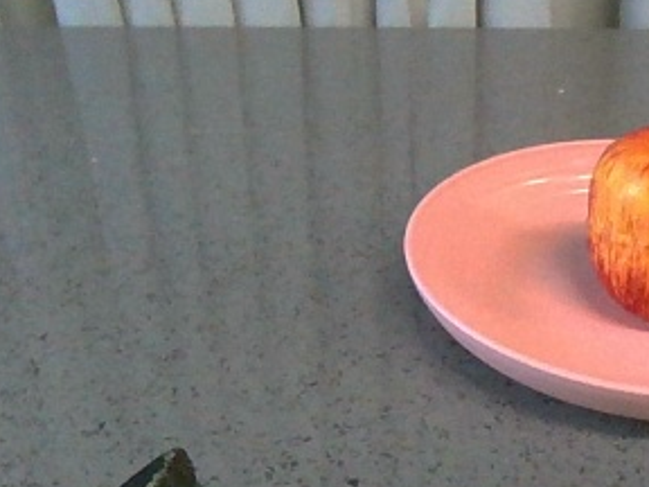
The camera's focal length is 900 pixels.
Quick one: depth of the spot at pixel x=307, y=350?
=> Approximately 0.331 m
Checking: how far is the spot at pixel x=307, y=332 from my camera right now?
=> Approximately 0.341 m
Please compute the straight-line distance between the spot at pixel x=368, y=305 and the spot at pixel x=307, y=332.
=> Approximately 0.029 m
How far are the spot at pixel x=332, y=62 and the spot at pixel x=307, y=350 from each other?
=> Approximately 0.360 m
how far away is the spot at pixel x=1, y=156 from the camera in this shot
=> Approximately 0.526 m
Is the distance from the camera to the spot at pixel x=332, y=62 smaller than the distance from the camera to the spot at pixel x=427, y=312? Write 1 for yes and 0 for no.
=> 0
